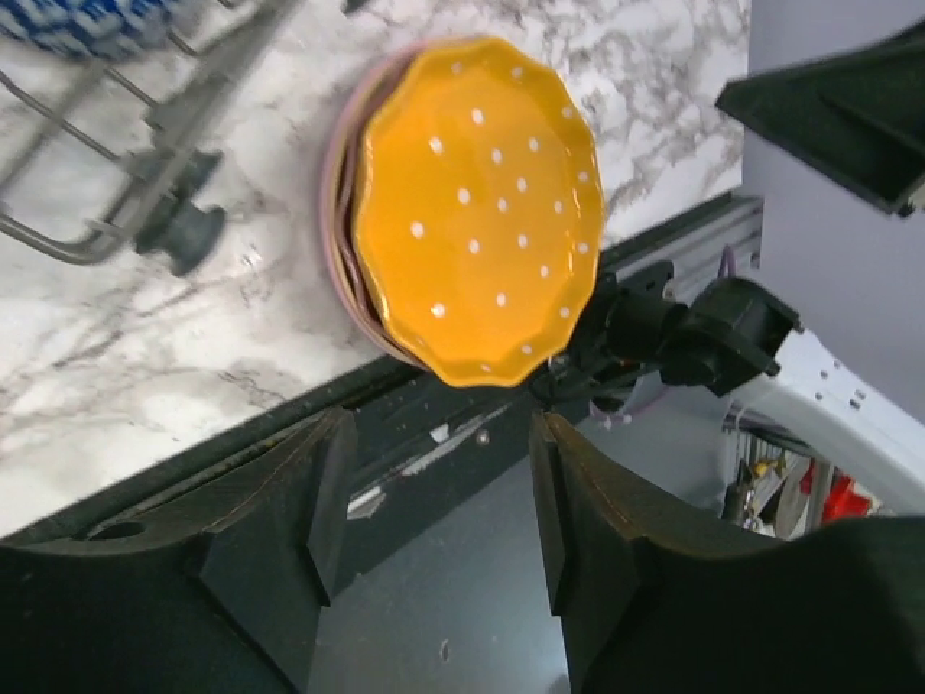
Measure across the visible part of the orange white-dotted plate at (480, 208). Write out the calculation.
Real size ≈ 18.9 cm
Edge pixels: (479, 38), (479, 383)
Size in pixels = 383 - 38 = 345 px
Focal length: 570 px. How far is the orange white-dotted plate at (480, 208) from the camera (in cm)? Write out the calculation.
Depth = focal length × real size / size in pixels = 570 × 18.9 / 345 = 31.2 cm
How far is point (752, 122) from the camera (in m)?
0.235
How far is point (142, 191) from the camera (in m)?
0.173
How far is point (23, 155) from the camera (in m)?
0.227
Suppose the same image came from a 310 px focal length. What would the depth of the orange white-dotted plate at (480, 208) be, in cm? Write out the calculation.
Depth = focal length × real size / size in pixels = 310 × 18.9 / 345 = 17.0 cm
